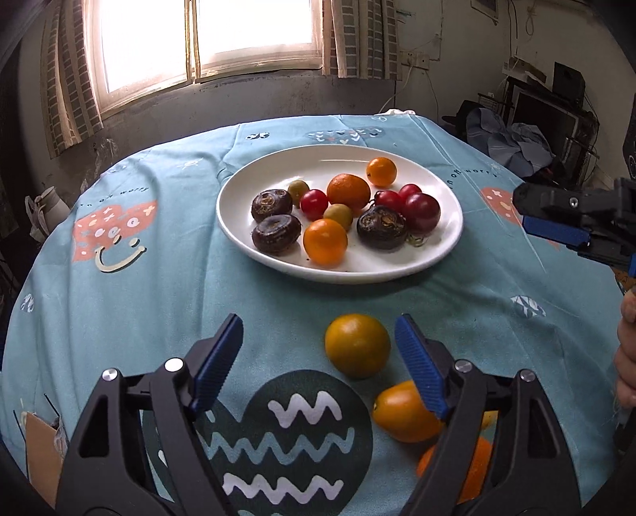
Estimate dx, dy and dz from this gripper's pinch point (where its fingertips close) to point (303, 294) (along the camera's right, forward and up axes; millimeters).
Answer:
(-11, 55, 2)

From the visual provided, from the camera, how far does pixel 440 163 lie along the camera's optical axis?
0.347 m

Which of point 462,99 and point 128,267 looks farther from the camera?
point 462,99

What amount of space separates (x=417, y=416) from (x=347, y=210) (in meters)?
0.176

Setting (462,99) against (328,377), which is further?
(462,99)

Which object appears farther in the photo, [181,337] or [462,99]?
[462,99]

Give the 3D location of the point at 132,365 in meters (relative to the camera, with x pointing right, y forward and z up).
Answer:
(-0.138, 0.128, -0.084)

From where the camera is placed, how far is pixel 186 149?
44.4 cm

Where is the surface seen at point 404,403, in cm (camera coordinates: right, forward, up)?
(4.4, 10.2, -7.7)

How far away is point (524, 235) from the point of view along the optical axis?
0.222m

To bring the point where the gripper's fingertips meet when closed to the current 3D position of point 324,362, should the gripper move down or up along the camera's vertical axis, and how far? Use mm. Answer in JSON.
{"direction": "down", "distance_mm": 36}

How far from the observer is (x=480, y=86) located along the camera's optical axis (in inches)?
36.95

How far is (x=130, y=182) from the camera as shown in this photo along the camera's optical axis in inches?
13.77

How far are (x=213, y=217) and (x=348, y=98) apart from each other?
1.006 metres

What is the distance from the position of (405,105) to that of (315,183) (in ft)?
3.490

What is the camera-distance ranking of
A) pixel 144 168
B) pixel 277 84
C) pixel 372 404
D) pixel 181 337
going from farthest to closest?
1. pixel 277 84
2. pixel 144 168
3. pixel 181 337
4. pixel 372 404

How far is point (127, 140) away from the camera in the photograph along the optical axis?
2.510 feet

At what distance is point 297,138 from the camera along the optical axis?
408mm

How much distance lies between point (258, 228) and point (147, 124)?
1042 mm

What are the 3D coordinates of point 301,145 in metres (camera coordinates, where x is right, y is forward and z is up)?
(-0.028, 0.377, 0.177)

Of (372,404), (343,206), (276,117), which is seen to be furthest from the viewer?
(276,117)

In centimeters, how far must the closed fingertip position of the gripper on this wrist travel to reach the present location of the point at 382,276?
5.2

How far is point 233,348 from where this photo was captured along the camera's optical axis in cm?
10.0

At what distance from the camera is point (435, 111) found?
1061mm

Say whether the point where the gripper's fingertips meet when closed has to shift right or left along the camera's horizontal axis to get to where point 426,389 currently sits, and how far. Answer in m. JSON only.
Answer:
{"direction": "right", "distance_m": 0.040}

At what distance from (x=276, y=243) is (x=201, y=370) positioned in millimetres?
130

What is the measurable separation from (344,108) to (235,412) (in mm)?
1174
